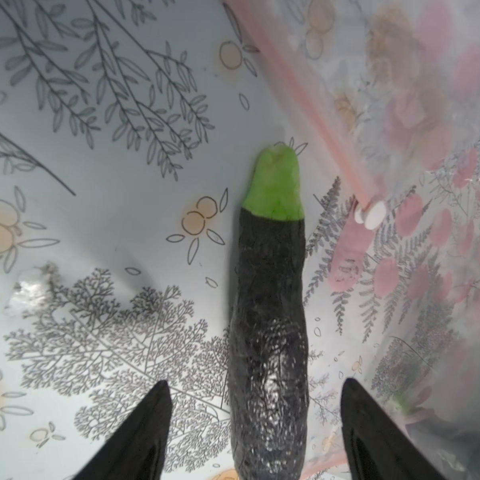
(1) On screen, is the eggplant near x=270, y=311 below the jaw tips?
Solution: No.
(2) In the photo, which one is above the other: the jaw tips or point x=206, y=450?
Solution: The jaw tips appear above point x=206, y=450 in the photo.
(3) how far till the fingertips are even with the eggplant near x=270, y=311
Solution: 20 mm along the approach axis.
